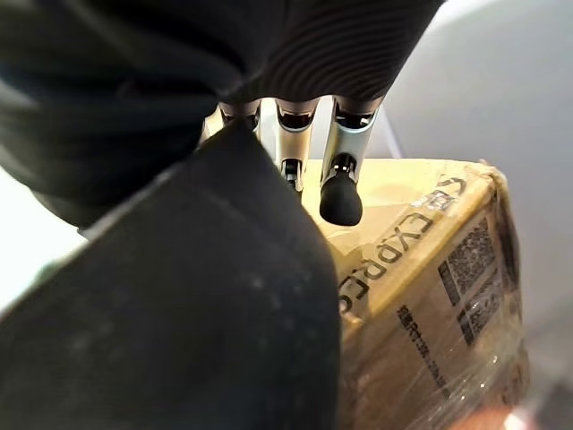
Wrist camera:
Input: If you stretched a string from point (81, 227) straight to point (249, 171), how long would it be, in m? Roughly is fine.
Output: 0.04 metres.
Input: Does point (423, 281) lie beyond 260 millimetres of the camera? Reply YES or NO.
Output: NO.
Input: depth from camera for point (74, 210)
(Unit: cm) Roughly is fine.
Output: 6 centimetres.
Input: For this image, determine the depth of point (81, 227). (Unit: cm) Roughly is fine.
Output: 7 centimetres.
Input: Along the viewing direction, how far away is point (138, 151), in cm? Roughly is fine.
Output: 6 centimetres.
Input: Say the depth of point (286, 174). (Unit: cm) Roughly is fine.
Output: 15 centimetres.
